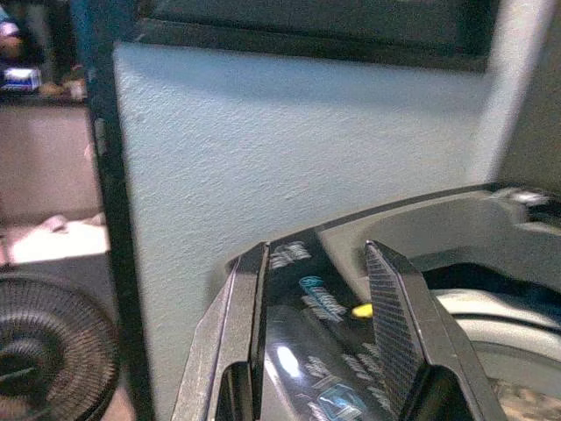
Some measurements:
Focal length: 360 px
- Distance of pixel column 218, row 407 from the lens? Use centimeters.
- 6.3 centimeters.
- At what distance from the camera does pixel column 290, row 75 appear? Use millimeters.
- That's 460 millimeters.
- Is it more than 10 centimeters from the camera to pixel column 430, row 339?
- no
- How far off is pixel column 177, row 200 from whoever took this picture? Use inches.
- It's roughly 18.2 inches from the lens.
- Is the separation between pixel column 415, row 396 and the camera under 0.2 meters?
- yes
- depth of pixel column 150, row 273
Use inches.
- Roughly 19.2 inches from the viewpoint.
